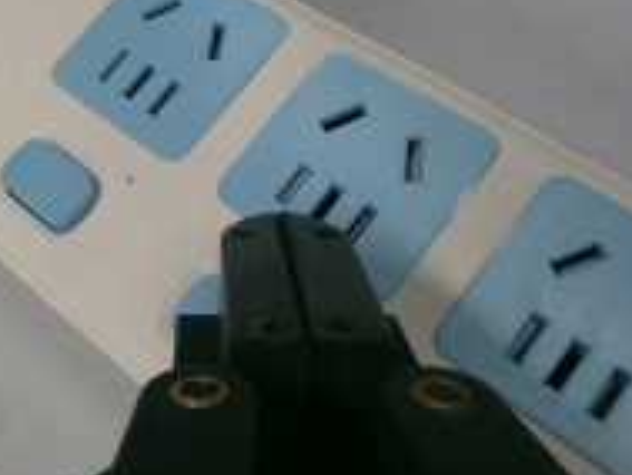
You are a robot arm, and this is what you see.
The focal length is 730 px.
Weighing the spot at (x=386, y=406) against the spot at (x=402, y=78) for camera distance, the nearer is the spot at (x=386, y=406).
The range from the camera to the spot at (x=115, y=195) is 0.122 meters.
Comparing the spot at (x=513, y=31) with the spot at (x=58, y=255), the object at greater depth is the spot at (x=513, y=31).
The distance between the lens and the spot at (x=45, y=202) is 0.122 meters.
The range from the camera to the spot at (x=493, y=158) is 0.119 meters.
